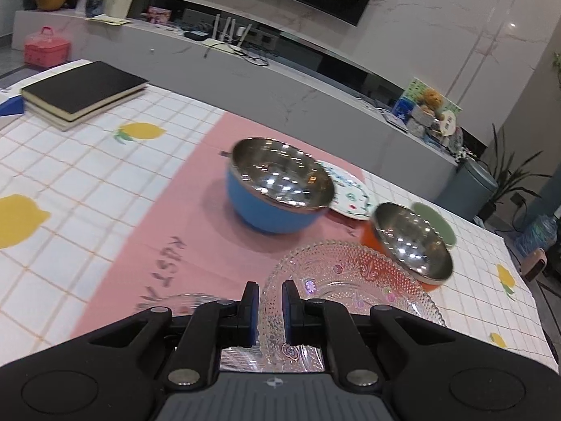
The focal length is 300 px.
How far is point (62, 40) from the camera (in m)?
1.314
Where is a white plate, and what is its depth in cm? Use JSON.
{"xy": [352, 200], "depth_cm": 49.3}
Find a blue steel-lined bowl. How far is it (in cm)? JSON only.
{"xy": [264, 178], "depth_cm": 37.5}
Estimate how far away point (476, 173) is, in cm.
138.2
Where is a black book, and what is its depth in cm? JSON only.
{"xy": [72, 93], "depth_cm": 38.9}
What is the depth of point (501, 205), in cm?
197.1
